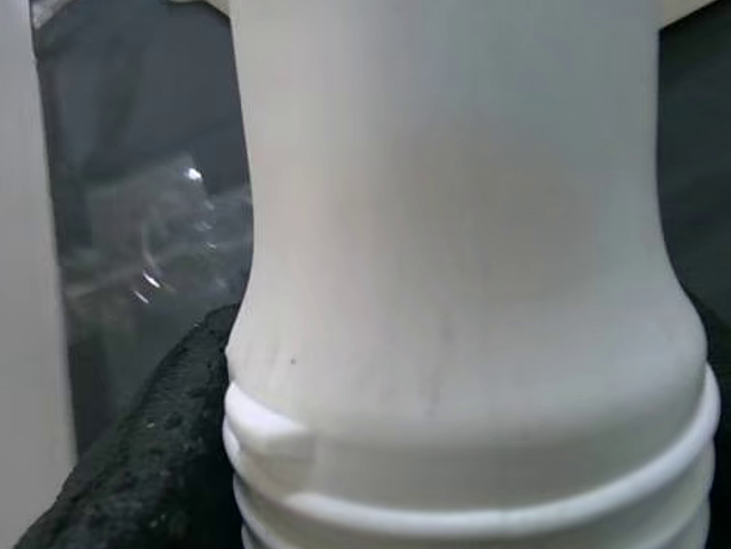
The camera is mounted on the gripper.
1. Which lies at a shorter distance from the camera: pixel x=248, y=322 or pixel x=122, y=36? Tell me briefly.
The closer one is pixel x=248, y=322.
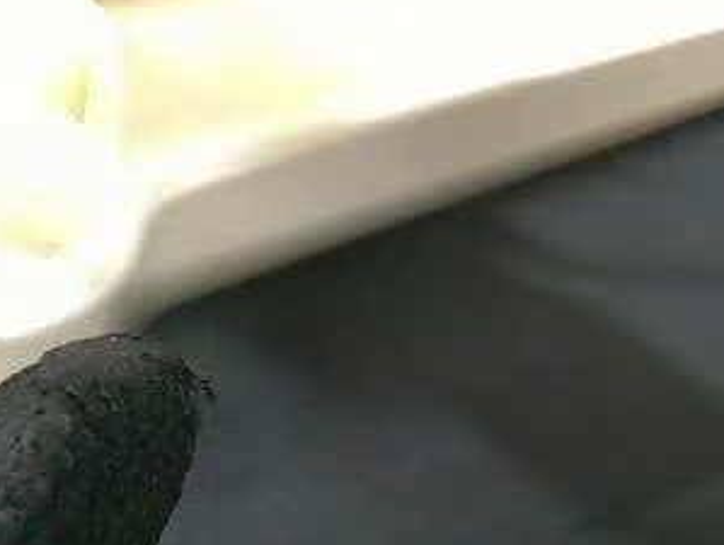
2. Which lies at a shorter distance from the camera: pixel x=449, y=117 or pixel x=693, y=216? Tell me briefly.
The closer one is pixel x=449, y=117.
